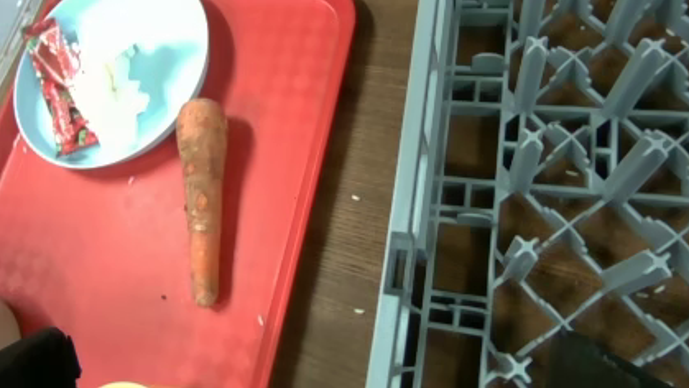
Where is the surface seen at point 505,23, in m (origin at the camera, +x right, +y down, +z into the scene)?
(0.110, -0.117, 0.367)

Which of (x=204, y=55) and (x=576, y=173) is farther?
(x=204, y=55)

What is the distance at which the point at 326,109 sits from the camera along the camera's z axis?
37.4cm

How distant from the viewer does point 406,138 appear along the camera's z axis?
0.26 metres

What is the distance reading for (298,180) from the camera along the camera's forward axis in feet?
1.24

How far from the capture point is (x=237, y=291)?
1.193ft

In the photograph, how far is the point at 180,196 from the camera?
39.3 centimetres

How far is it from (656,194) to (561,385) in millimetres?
263

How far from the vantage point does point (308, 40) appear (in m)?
0.41

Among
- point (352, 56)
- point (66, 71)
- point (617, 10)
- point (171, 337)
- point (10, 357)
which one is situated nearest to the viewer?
point (10, 357)

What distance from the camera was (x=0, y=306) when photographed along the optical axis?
1.262ft

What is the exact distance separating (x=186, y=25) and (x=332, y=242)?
220mm

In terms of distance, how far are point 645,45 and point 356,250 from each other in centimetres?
20.0

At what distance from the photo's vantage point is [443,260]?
0.34m

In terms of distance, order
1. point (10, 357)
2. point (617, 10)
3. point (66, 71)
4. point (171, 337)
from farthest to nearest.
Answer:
point (66, 71), point (171, 337), point (617, 10), point (10, 357)

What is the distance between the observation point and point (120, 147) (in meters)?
0.41

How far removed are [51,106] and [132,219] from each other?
129mm

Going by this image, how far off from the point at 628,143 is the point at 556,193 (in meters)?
0.05

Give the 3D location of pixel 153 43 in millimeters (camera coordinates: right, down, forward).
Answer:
(-162, -127, 434)

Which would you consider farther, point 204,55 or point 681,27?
point 204,55

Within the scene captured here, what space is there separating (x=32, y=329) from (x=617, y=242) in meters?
0.40

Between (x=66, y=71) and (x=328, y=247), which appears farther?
(x=66, y=71)

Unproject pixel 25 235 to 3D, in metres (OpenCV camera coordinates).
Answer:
(-0.257, 0.034, 0.413)
